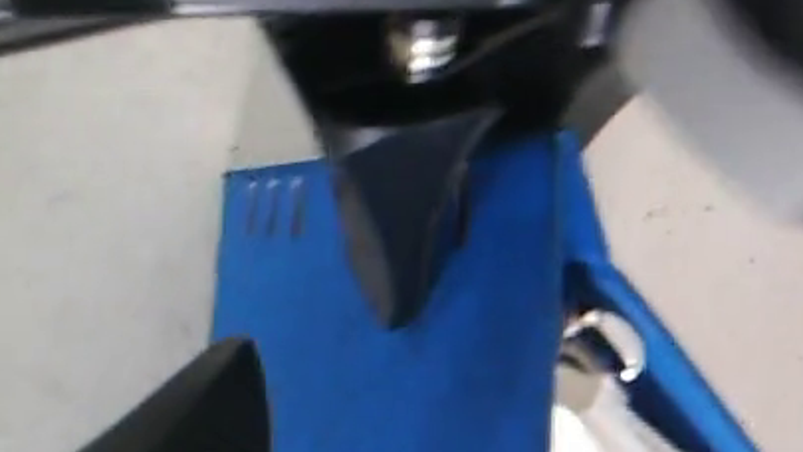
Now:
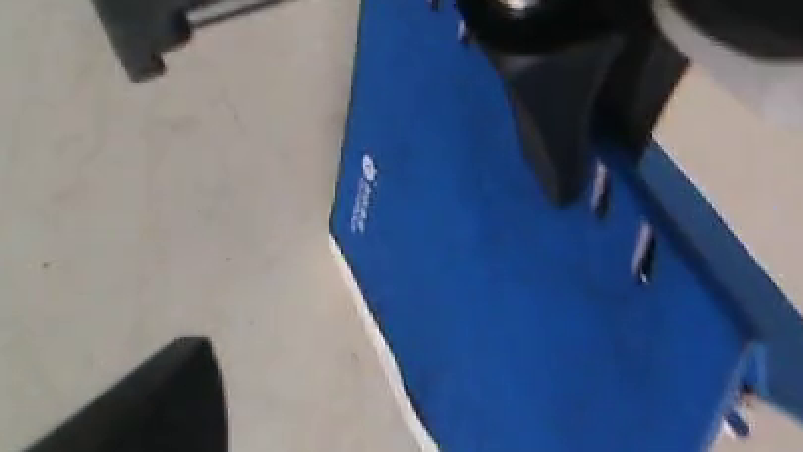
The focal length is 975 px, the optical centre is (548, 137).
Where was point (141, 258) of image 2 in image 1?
out of view
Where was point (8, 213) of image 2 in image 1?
out of view
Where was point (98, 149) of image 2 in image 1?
out of view
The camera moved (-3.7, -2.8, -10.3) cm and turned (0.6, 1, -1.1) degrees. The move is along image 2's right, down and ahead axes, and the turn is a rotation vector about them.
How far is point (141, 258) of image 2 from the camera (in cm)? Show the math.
In image 1: out of view, so can't triangulate
Depth ≈ 35.4 cm
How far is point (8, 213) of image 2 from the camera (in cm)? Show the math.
In image 1: out of view, so can't triangulate
Depth ≈ 33.2 cm
